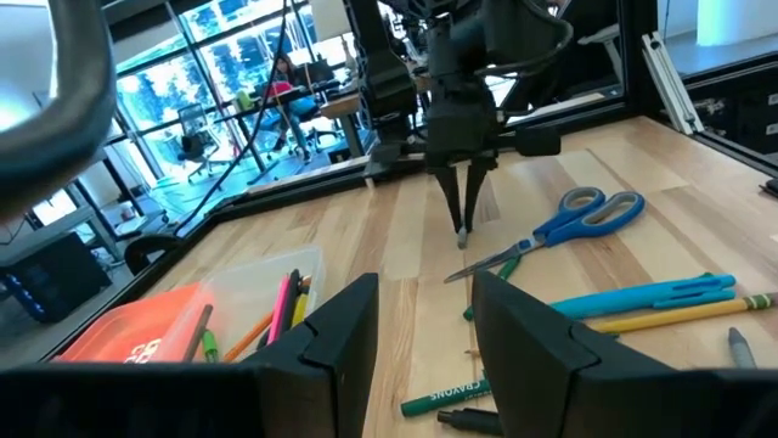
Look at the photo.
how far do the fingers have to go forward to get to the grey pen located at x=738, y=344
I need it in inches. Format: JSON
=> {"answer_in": 3.1}
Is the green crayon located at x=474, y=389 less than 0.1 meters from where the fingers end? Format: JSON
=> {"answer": false}
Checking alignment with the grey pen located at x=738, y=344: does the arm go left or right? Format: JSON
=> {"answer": "right"}
